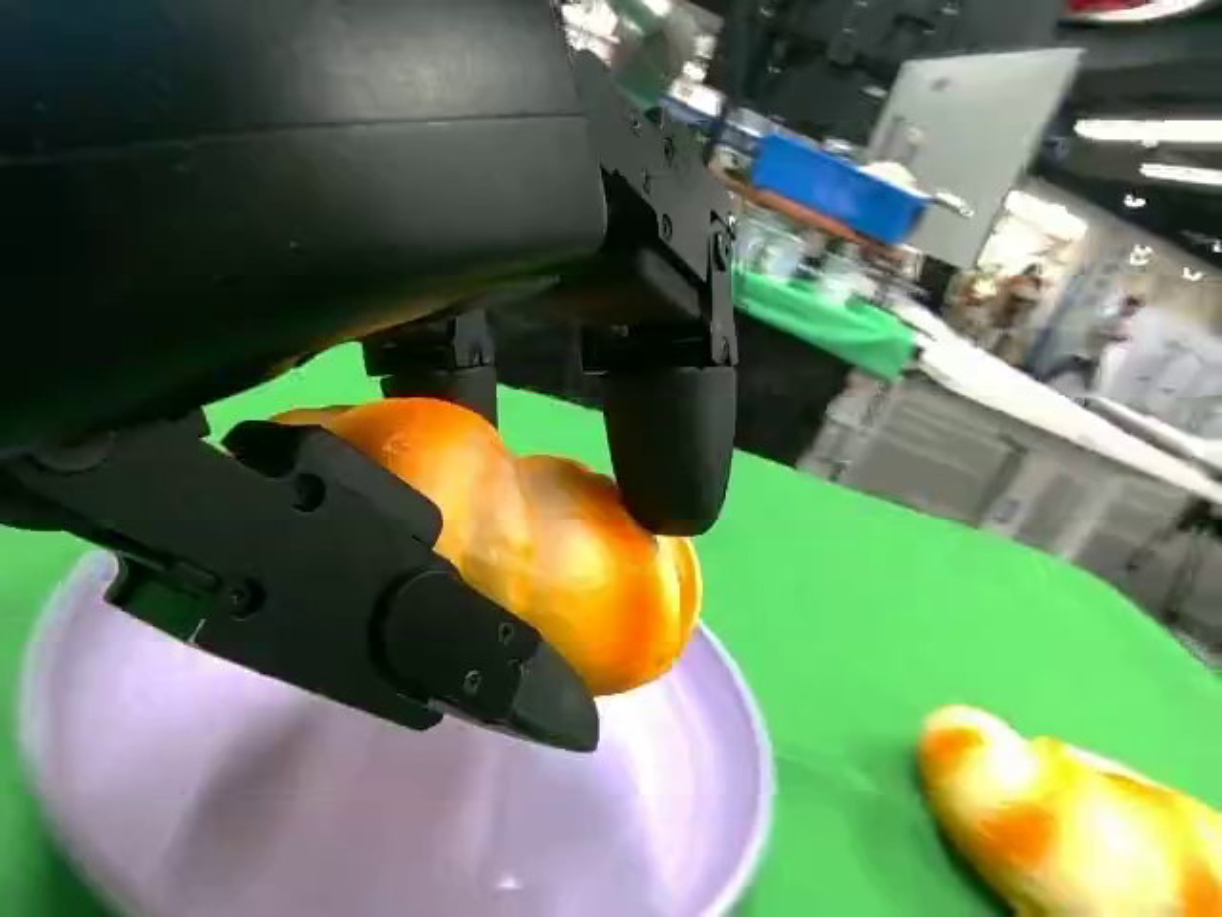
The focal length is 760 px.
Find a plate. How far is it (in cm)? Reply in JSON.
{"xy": [382, 824], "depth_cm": 18.6}
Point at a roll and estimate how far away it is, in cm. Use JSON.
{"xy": [1041, 824], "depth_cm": 23.5}
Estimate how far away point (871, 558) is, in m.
0.476
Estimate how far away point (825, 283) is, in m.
1.036
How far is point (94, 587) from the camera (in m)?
0.193
